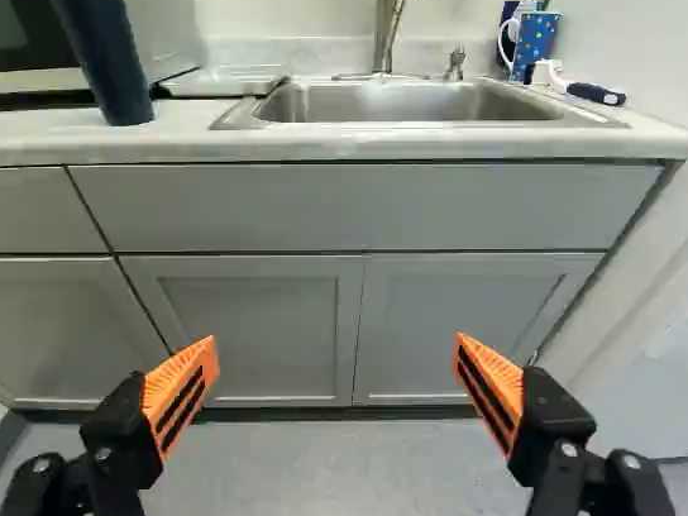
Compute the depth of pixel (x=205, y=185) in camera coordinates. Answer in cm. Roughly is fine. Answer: around 46 centimeters
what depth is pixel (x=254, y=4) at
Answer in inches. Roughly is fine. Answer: around 33 inches
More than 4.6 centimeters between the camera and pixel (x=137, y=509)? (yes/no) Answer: yes
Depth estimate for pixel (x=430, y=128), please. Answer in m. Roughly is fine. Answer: around 0.46 meters
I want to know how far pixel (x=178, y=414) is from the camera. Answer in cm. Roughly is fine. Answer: around 13 centimeters
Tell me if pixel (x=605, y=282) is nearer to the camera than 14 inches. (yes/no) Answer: no
